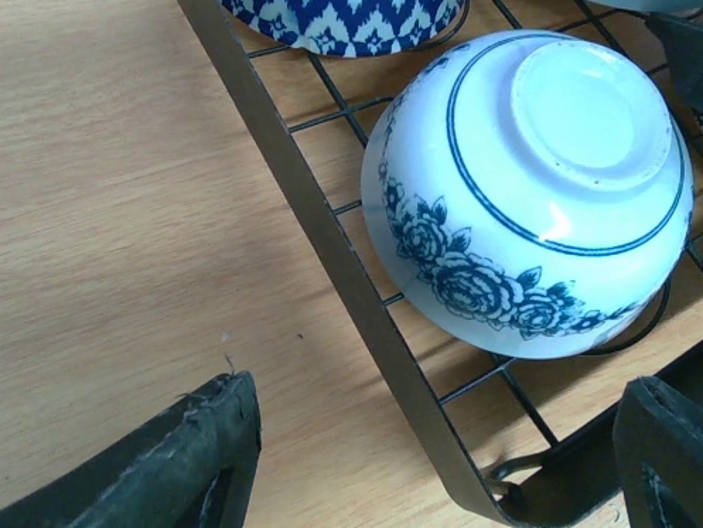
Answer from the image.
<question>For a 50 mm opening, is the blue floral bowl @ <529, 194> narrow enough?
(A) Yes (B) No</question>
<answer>B</answer>
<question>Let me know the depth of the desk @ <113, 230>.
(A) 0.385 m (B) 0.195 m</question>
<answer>B</answer>
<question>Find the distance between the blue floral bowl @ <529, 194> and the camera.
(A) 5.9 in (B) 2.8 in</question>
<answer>A</answer>
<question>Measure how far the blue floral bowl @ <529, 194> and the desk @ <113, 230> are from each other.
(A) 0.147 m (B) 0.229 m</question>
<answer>A</answer>
